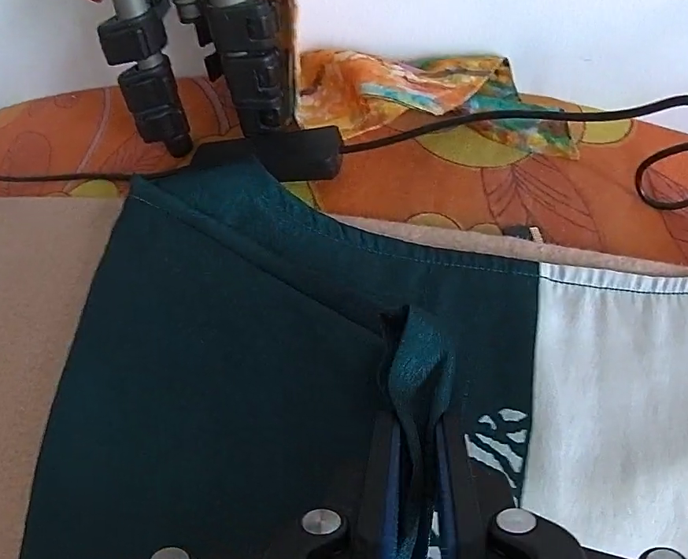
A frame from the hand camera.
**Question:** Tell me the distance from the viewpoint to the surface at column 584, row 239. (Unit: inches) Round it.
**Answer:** Around 7 in.

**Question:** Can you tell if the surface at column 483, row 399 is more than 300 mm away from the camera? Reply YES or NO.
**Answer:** NO.

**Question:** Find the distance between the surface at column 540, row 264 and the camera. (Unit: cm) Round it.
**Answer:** Around 16 cm.

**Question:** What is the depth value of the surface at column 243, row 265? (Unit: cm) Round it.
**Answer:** Around 16 cm.

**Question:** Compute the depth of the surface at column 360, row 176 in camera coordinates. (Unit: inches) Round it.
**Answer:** Around 8 in.

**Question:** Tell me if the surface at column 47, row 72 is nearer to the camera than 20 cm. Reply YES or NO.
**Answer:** NO.

